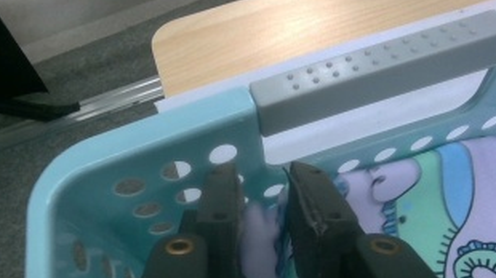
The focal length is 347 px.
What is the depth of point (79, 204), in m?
0.100
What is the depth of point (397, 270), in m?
0.063
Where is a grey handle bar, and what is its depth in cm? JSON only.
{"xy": [384, 70], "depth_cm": 9.9}
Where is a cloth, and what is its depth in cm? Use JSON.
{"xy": [434, 219], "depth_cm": 11.1}
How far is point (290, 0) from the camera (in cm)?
27.3
